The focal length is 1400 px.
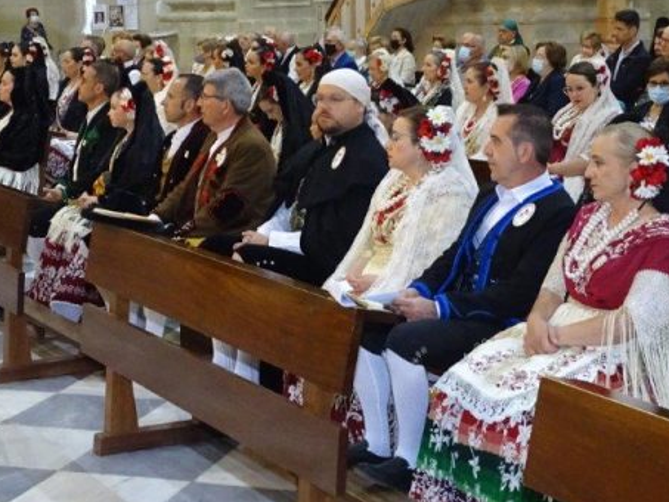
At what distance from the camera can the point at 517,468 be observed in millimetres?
4175

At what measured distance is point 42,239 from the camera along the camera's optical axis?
7507mm

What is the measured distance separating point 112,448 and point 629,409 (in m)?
2.85

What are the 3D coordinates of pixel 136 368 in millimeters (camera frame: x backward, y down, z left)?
(-5117, 429, 723)

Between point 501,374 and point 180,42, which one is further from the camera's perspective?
point 180,42

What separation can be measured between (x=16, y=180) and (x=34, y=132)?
12.6 inches

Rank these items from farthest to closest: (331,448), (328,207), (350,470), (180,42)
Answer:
(180,42) > (328,207) > (350,470) > (331,448)

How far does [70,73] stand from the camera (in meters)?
10.2

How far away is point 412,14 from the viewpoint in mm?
17079

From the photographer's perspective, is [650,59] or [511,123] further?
[650,59]

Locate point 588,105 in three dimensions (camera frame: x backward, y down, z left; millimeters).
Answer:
(-8590, -885, -1540)

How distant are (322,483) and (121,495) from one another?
1.23m

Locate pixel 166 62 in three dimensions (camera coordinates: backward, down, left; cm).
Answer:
(-935, -127, 113)

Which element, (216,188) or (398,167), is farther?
(216,188)

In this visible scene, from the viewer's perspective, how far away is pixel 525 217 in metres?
4.84

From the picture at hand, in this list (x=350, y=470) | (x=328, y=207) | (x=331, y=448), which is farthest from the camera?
(x=328, y=207)

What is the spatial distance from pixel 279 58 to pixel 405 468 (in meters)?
7.46

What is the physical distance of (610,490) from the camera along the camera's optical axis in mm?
3040

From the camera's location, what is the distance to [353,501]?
14.4 feet

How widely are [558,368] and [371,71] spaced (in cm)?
707

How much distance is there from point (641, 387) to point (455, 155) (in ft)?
4.61

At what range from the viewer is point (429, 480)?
4510 millimetres

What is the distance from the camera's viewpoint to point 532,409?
421 centimetres
